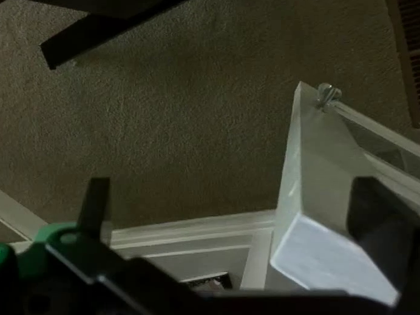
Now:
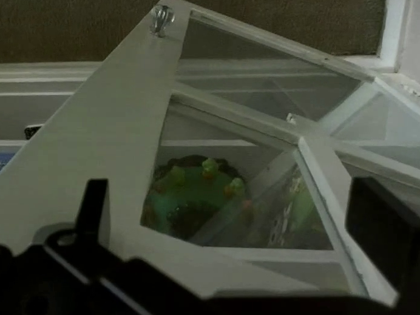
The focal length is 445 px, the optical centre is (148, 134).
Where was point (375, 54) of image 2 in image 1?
out of view
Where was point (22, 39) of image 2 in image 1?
[149, 204]
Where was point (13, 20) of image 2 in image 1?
[140, 189]
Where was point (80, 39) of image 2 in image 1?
[199, 198]
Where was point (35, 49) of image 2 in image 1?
[161, 212]
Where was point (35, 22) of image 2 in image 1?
[159, 189]
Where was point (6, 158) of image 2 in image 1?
out of view
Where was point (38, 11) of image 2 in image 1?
[161, 180]
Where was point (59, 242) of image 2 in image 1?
on the gripper
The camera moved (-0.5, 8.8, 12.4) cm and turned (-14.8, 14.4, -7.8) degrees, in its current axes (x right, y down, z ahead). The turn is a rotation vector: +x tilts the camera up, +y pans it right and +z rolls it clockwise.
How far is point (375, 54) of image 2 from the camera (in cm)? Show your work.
Match in image 1: out of view, so can't triangulate
Depth ≈ 102.4 cm
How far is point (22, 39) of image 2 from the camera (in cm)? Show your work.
Match in image 1: (149, 204)
Lens distortion: small
Without the rotation = (149, 204) rotated by (14.8, -14.4, 7.8) degrees = (33, 80)
Shift in y = 80 − 39 = 41 px
Pixels from centre = 80 − 134 = -54 px
Depth = (focal length × move down − pixels from centre × move ahead) / shift = (445 × 8.8 − (-54) × 12.4) / 41 = (3916 − (-669.6)) / 41 = 4585.6 / 41 = 111.8 cm
